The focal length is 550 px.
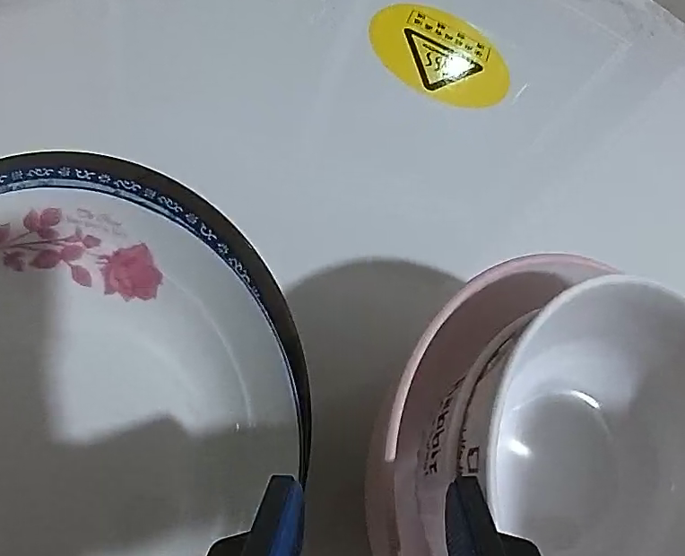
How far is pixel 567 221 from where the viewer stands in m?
0.30

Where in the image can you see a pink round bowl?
(427, 369)

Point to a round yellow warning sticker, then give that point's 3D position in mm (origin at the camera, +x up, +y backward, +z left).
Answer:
(438, 58), at (141, -329, -59)

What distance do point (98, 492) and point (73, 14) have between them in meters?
0.26

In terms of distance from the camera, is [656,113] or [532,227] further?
[656,113]

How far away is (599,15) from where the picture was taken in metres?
0.45

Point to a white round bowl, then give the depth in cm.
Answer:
(633, 422), 17.6 cm

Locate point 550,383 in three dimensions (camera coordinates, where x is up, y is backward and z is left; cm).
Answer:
(-3.6, -18.1, -7.3)

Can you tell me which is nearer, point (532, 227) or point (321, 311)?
point (321, 311)

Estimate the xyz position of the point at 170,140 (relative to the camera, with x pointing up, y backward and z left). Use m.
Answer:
(0.066, -0.246, 0.081)

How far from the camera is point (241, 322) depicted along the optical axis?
18.1 centimetres

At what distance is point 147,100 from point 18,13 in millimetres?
119

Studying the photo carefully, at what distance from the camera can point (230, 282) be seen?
18.2 centimetres

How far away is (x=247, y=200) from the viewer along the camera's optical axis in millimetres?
244

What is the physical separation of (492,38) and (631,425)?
0.29m

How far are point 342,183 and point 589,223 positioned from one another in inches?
6.03

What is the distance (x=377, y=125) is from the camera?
28.6cm

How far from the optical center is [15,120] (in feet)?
0.75

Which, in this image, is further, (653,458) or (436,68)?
(436,68)

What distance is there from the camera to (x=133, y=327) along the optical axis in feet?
0.62
